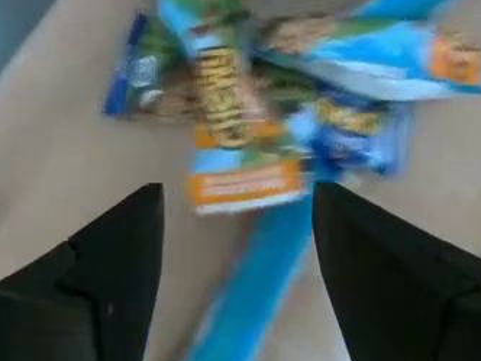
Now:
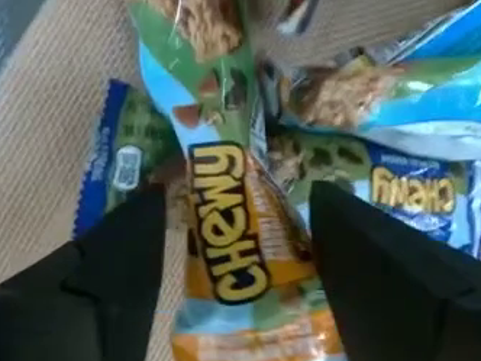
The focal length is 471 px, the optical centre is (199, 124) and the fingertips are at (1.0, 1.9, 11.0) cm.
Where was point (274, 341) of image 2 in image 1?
[254, 180]
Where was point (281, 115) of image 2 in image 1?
[257, 47]
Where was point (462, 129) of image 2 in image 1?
[384, 71]
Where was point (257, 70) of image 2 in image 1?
[242, 12]
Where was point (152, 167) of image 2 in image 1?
[164, 70]
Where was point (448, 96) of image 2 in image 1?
[374, 45]
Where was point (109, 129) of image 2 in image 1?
[131, 46]
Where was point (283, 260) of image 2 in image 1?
[259, 122]
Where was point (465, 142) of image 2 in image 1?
[387, 82]
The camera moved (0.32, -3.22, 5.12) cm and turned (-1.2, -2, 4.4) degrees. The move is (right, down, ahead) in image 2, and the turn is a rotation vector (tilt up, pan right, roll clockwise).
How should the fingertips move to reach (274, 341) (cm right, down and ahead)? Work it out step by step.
In image 1: (254, 180)
Lens distortion: small
With the camera's turn undone = (254, 180) rotated by (1.2, 2, -4.4) degrees = (274, 165)
Disparity in y = 165 - 341 = -176 px
Pixels from centre = 165 - 124 = 41 px
Depth = (focal length × move down - pixels from centre × move ahead) / disparity = (471 × (-3.22) - 41 × 5.12) / (-176) = (-1516.62 - 209.92) / (-176) = -1726.54 / (-176) = 9.8 cm
Right of the camera = (x - centre x) × depth / focal length = (274 - 199) × 9.8 / 471 = 1.6 cm
Down from the camera = (y - centre y) × depth / focal length = (341 - 124) × 9.8 / 471 = 4.5 cm
From the fingertips = (right, down, depth) - fingertips = (1.6, 4.5, 9.8) - (1.0, 1.9, 11.0) = (0.6, 2.6, -1.2) cm
Between the fingers? no
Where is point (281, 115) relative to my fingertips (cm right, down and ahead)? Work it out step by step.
In image 1: (257, 47)
Lens distortion: small
With the camera's turn undone = (257, 47) rotated by (1.2, 2, -4.4) degrees = (267, 32)
Disparity in y = 32 - 115 = -83 px
Pixels from centre = 32 - 124 = -92 px
Depth = (focal length × move down - pixels from centre × move ahead) / disparity = (471 × (-3.22) - (-92) × 5.12) / (-83) = (-1516.62 - (-471.04)) / (-83) = -1045.58 / (-83) = 12.6 cm
Right of the camera = (x - centre x) × depth / focal length = (281 - 199) × 12.6 / 471 = 2.2 cm
Down from the camera = (y - centre y) × depth / focal length = (115 - 124) × 12.6 / 471 = -0.2 cm
From the fingertips = (right, down, depth) - fingertips = (2.2, -0.2, 12.6) - (1.0, 1.9, 11.0) = (1.2, -2.1, 1.6) cm
Between the fingers? no
